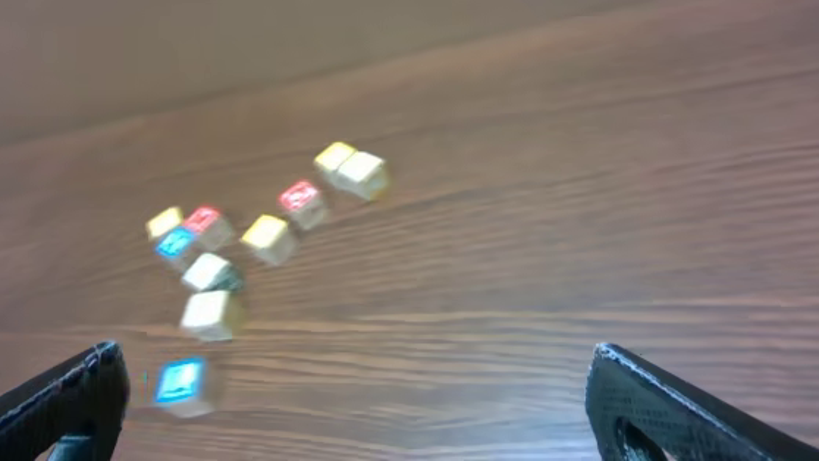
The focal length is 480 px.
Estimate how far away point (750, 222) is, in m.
0.320
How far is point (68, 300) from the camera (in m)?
0.501
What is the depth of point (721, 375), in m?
0.266
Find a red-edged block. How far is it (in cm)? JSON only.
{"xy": [301, 198], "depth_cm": 44.4}
